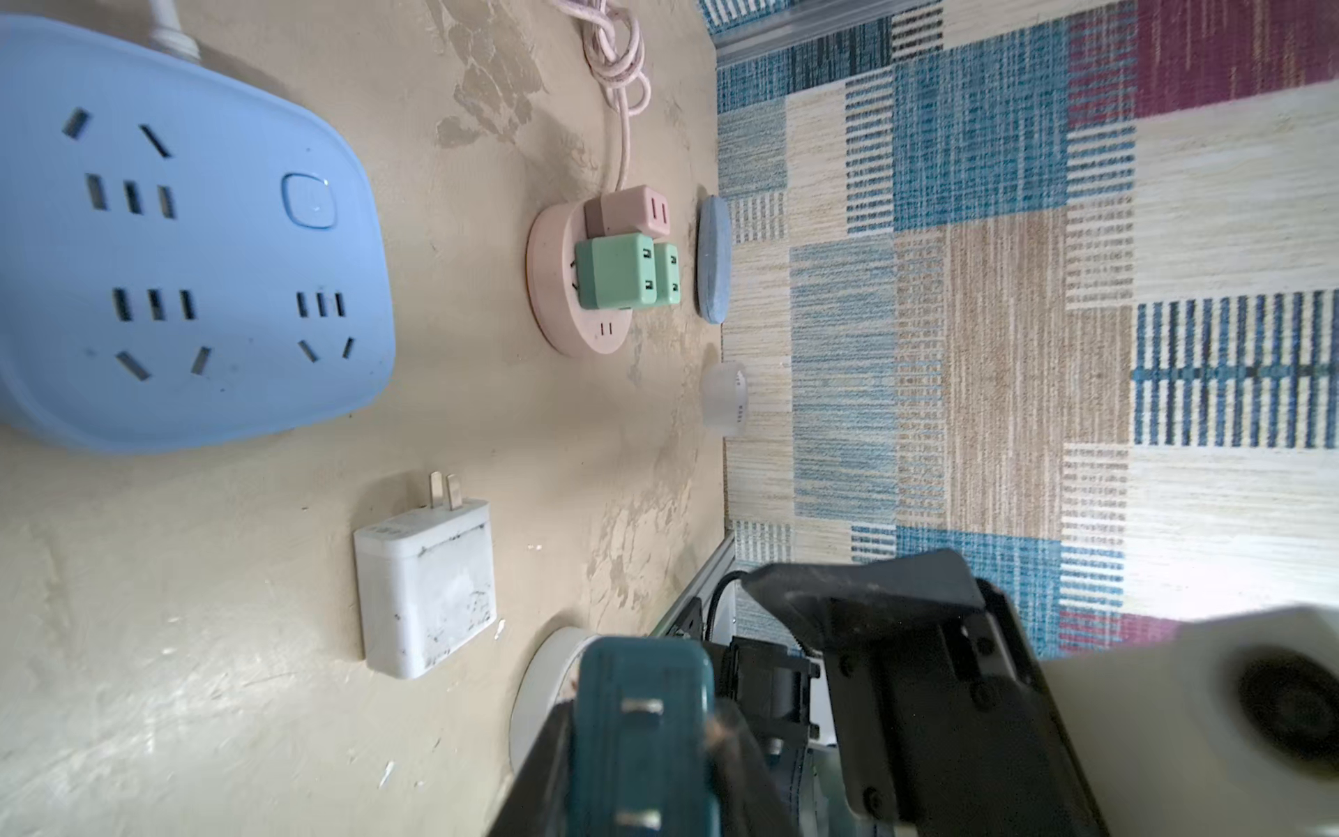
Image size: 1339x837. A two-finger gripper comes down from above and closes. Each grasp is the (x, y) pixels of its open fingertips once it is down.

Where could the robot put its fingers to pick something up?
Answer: [[340, 506], [414, 682]]

